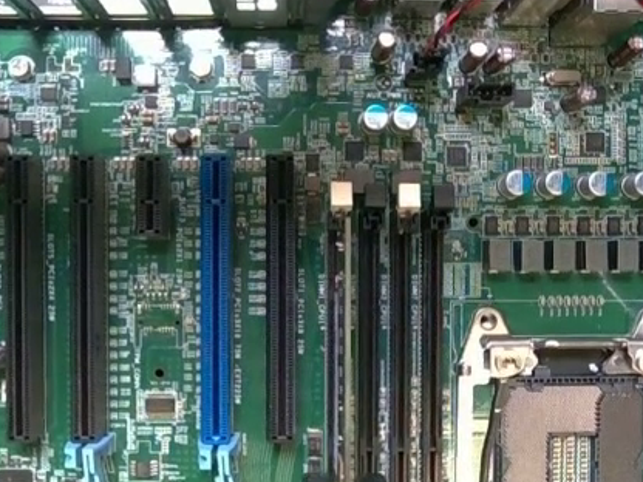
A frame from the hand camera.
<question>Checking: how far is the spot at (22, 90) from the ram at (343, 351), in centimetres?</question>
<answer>13.4 centimetres</answer>
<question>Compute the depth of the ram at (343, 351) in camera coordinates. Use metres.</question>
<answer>0.195 metres</answer>
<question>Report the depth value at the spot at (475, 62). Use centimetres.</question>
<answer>19.6 centimetres</answer>
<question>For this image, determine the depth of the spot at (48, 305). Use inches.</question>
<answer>7.6 inches</answer>
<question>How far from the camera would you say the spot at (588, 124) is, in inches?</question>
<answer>8.1 inches</answer>
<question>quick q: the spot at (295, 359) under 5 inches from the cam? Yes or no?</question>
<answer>no</answer>
